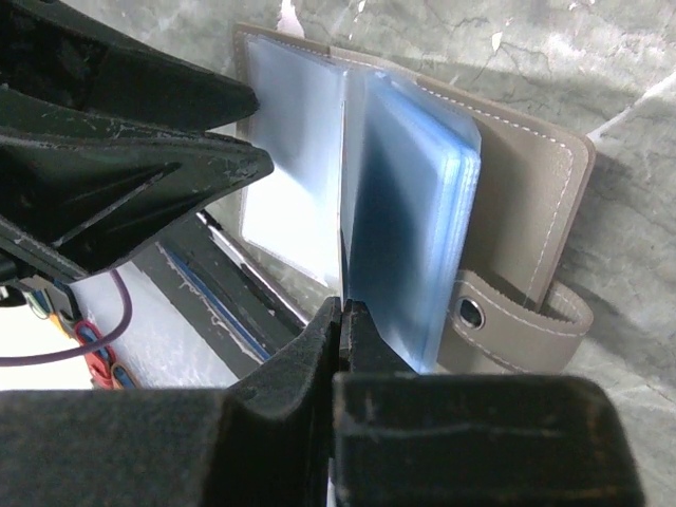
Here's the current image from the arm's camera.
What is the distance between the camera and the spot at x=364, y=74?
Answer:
Close to 146mm.
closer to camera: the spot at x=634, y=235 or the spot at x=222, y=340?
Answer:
The spot at x=634, y=235 is closest.
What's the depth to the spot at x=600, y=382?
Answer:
The depth is 143mm.
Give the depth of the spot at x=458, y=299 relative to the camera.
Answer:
Roughly 128mm.
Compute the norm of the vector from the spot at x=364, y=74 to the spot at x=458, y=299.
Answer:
Best guess: 77mm.
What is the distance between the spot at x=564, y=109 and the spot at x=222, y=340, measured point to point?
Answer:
279mm or so.
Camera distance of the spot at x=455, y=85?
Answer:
137mm from the camera.
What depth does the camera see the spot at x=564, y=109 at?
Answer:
Roughly 118mm from the viewpoint.
